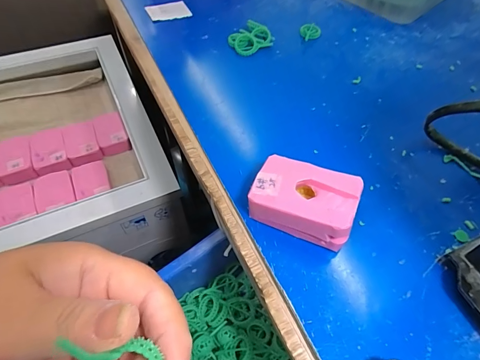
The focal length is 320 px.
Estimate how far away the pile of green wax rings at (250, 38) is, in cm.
36.0
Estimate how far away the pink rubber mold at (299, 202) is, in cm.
22.6
